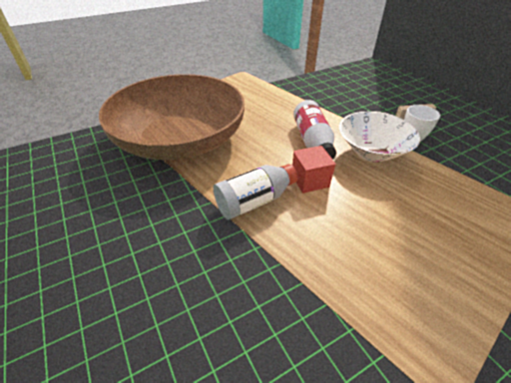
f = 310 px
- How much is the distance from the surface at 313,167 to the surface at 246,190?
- 4.1 inches
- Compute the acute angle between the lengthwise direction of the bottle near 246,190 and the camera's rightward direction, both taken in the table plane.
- 31 deg
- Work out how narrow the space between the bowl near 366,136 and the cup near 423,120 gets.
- 0.7 inches
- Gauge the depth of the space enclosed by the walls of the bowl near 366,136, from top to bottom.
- 1.7 inches
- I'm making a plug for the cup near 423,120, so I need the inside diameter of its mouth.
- 1.9 inches
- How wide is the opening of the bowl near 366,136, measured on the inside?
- 4.8 inches
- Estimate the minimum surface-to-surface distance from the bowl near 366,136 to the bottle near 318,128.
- 0.4 inches
